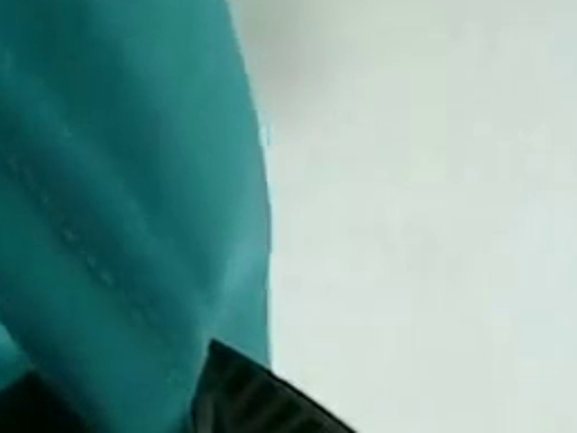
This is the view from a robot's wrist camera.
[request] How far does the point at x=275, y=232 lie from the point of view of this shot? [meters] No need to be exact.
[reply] 0.18
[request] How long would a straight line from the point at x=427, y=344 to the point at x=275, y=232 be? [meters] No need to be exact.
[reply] 0.04
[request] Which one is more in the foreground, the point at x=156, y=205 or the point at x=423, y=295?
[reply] point at x=156, y=205
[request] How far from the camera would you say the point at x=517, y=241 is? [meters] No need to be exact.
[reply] 0.20
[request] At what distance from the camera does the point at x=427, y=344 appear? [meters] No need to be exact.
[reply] 0.20
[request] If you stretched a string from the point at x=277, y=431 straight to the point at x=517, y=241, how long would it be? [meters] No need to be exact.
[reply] 0.10
